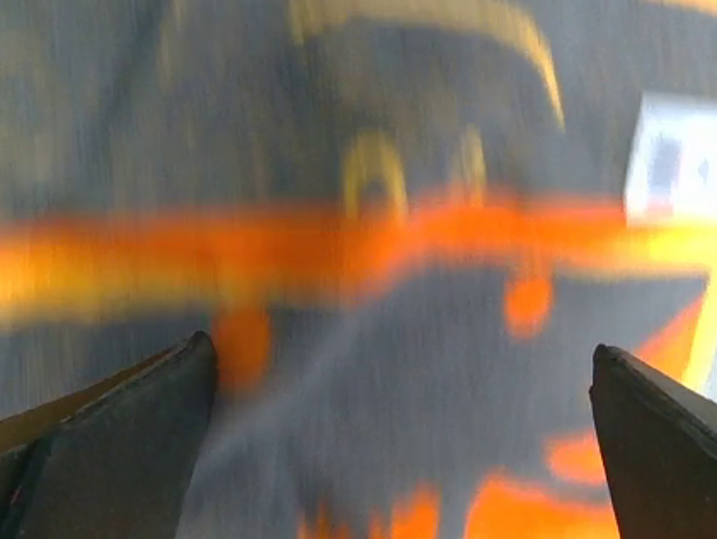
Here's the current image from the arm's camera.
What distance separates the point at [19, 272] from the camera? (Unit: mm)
150 mm
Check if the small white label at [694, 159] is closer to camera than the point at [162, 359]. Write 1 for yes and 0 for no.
0
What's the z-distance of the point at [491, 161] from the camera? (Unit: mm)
176 mm
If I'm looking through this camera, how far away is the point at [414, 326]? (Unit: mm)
186 mm
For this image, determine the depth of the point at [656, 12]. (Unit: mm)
175 mm
